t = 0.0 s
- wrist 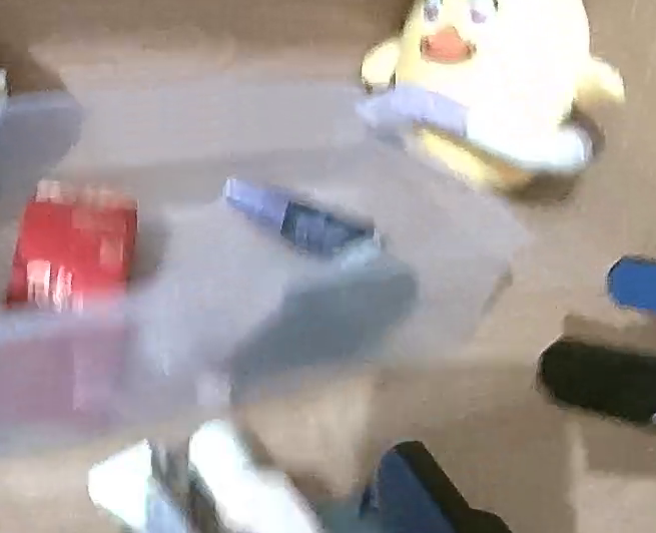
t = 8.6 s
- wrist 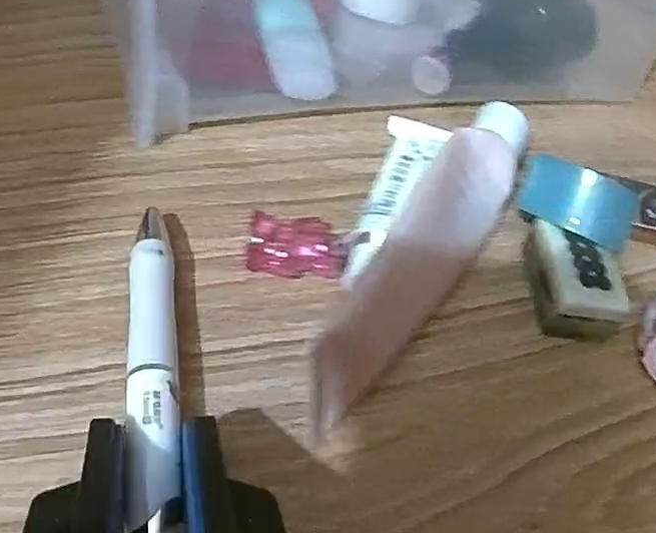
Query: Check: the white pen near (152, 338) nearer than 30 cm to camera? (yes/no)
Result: yes
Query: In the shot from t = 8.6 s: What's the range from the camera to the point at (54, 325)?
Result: ~14.1 cm
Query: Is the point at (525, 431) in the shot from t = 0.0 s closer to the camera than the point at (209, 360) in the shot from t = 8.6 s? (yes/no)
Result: no
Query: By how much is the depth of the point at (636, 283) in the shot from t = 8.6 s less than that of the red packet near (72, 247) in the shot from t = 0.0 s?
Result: 6.7 cm
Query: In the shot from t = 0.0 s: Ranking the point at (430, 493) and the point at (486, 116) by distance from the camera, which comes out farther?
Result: the point at (486, 116)
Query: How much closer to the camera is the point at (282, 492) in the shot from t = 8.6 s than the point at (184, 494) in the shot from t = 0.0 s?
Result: 8.1 cm
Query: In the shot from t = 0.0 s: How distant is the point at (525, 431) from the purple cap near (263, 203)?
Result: ~18.7 cm
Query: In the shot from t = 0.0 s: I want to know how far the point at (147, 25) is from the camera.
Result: ~38.9 cm
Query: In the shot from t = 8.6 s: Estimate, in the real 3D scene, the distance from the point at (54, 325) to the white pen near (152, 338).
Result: ~2.9 cm
